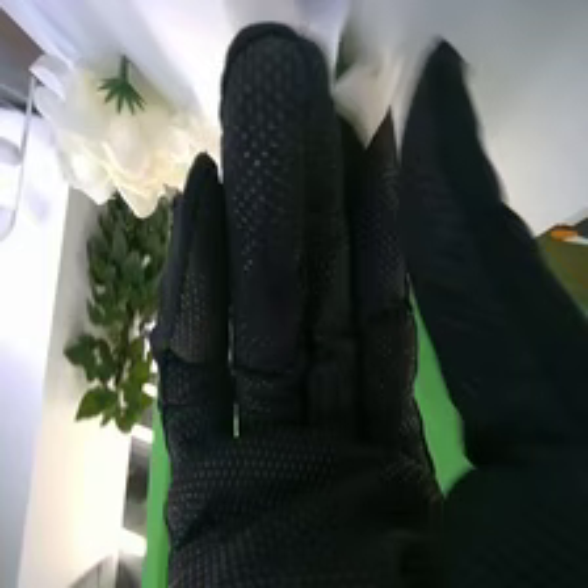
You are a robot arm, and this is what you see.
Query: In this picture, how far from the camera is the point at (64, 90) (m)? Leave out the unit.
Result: 0.14
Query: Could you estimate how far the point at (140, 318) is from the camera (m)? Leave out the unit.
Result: 2.78
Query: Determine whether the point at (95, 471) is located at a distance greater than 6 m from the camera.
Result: No
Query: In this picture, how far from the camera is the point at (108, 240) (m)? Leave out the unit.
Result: 2.58
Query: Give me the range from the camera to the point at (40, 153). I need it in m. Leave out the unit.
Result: 2.45
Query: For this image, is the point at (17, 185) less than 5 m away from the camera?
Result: Yes
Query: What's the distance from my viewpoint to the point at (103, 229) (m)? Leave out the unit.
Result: 2.60
